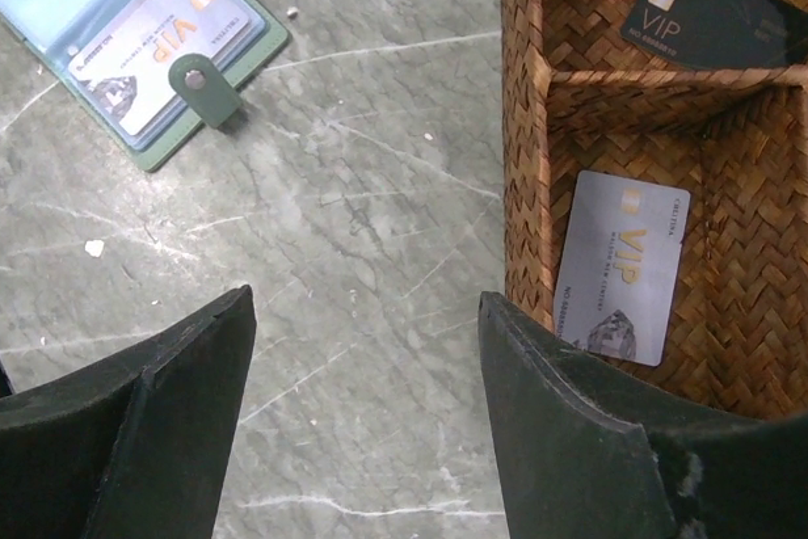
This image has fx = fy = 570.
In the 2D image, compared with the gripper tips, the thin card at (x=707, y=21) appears higher.
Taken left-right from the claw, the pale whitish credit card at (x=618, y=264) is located 118 millimetres to the right.
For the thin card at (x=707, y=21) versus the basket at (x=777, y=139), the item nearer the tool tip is the basket.
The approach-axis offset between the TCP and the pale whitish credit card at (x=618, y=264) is 84 millimetres.
